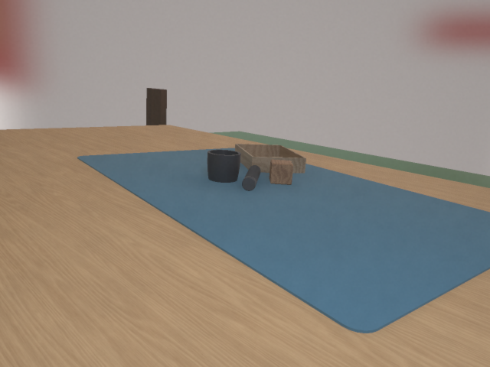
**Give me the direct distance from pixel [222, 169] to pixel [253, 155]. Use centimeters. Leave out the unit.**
22

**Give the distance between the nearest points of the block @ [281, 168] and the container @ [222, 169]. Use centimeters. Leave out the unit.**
4

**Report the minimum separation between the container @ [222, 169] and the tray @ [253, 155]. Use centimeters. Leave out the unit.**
5

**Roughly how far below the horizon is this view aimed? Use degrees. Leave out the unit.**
14

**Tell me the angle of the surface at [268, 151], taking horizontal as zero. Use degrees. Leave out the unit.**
90

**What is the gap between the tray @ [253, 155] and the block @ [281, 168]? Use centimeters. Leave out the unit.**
4

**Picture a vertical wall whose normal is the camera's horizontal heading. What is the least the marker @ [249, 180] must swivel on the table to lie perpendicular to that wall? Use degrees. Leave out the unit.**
6

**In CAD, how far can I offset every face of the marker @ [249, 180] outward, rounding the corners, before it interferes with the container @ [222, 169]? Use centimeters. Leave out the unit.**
1

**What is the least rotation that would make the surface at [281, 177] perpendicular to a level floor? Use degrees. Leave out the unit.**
0

